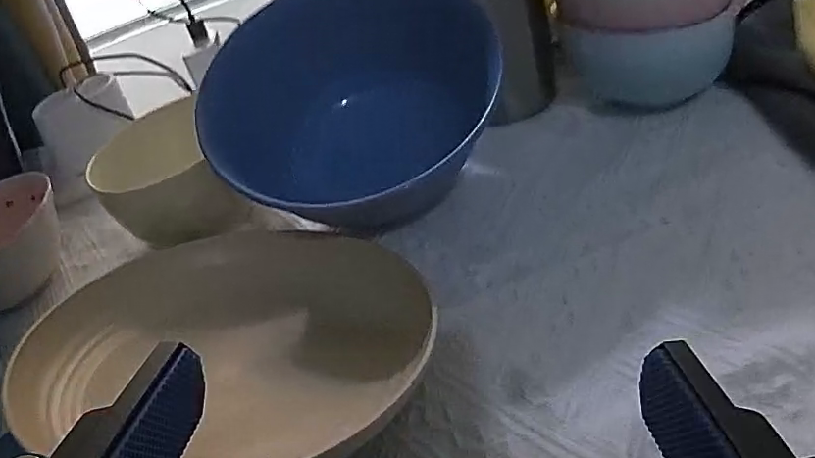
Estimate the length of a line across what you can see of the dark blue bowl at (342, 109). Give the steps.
True size ≈ 15.6 cm
Edge pixels: (219, 50), (480, 131)
Size in pixels = sqrt((480 - 219)^2 + (131 - 50)^2) = 273 px
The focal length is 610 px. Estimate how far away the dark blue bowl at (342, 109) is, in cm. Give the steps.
Depth = focal length * true size / size in pixels = 610 * 15.6 / 273 = 34.9 cm
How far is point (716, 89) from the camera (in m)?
0.36
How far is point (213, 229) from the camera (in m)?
0.35
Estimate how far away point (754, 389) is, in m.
0.19
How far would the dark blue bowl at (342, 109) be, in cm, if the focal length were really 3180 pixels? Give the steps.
Depth = focal length * true size / size in pixels = 3180 * 15.6 / 273 = 181.7 cm
